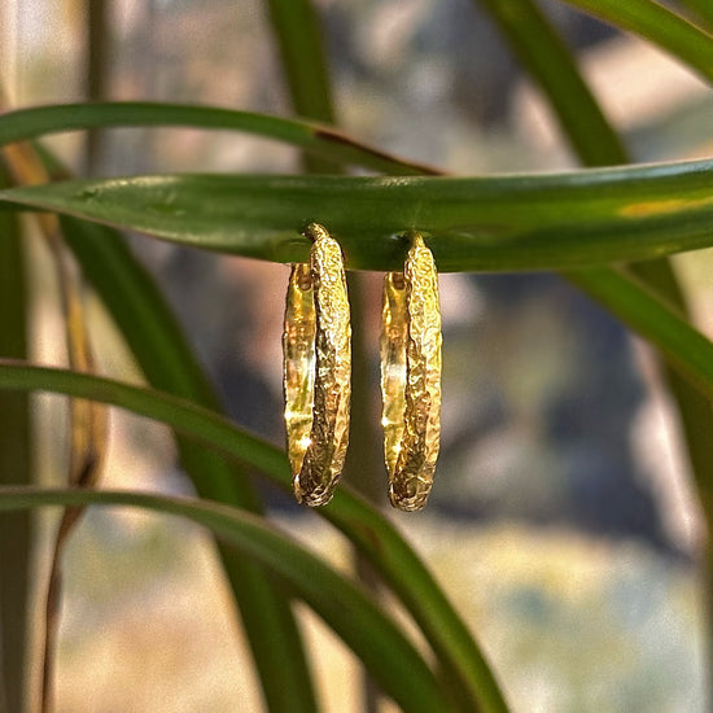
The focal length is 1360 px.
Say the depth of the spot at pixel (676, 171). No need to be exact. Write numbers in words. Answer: twelve centimetres
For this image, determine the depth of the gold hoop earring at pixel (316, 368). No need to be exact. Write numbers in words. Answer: twelve centimetres
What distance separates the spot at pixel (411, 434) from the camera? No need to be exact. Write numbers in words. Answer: twelve centimetres
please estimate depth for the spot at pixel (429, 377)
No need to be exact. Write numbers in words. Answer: twelve centimetres
